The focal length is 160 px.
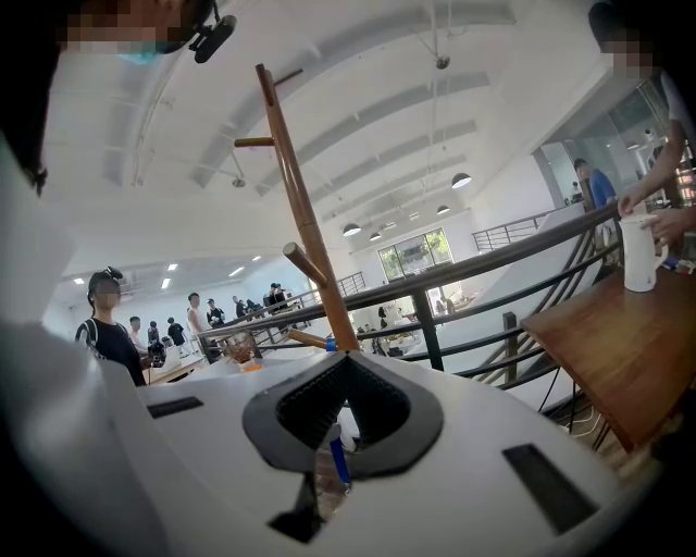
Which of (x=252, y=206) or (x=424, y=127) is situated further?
(x=252, y=206)

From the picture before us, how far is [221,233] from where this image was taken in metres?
3.16

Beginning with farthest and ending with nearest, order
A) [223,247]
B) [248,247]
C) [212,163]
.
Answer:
[248,247]
[223,247]
[212,163]

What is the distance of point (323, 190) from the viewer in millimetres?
4580

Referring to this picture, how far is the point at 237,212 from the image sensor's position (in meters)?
3.48

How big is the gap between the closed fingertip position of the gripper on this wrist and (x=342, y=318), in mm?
135

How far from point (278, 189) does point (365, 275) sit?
183.75 inches

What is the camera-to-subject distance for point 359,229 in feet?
14.45

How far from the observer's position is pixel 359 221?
21.541 ft

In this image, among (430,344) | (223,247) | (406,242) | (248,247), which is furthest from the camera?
(406,242)

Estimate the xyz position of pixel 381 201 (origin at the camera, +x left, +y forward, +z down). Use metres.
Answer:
(-1.243, 5.798, -2.648)

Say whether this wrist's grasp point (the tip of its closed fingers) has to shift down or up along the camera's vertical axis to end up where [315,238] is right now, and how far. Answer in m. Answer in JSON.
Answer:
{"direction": "up", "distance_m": 0.104}

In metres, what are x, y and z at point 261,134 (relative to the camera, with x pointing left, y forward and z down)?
(1.418, 2.043, -2.274)

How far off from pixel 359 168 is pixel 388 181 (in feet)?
4.11

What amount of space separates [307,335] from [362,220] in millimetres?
6696

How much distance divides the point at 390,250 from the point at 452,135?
4.54 metres

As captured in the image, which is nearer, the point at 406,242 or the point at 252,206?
the point at 252,206

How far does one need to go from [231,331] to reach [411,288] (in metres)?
1.62

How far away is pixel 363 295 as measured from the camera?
32.60 inches

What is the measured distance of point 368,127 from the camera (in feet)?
8.93

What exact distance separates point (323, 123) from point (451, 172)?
14.600 feet

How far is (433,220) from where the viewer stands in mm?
5909

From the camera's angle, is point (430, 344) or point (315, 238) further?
point (430, 344)

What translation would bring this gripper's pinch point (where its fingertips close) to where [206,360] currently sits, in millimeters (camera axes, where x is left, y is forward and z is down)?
(2140, 1749, 1282)

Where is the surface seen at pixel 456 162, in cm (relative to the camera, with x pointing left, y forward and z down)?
(-336.0, 399.6, -341.6)

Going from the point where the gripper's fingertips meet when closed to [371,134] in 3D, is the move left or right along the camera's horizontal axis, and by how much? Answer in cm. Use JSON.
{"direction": "right", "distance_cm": 51.5}

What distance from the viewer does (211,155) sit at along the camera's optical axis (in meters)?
1.89
